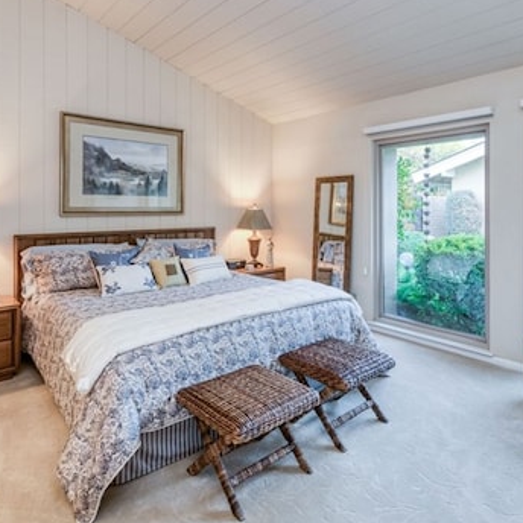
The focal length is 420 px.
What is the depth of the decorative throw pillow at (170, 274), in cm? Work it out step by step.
Edges: (152, 274), (182, 270)
True size ≈ 26.8 cm
Apparent size = √((182 - 152)² + (274 - 270)²) = 30 px
Depth = focal length · true size / apparent size = 420 · 26.8 / 30 = 375.2 cm
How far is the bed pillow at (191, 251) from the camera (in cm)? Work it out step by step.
Edges: (174, 250), (213, 250)
True size ≈ 39.0 cm
Apparent size = 213 - 174 = 39 px
Depth = focal length · true size / apparent size = 420 · 39.0 / 39 = 420.0 cm
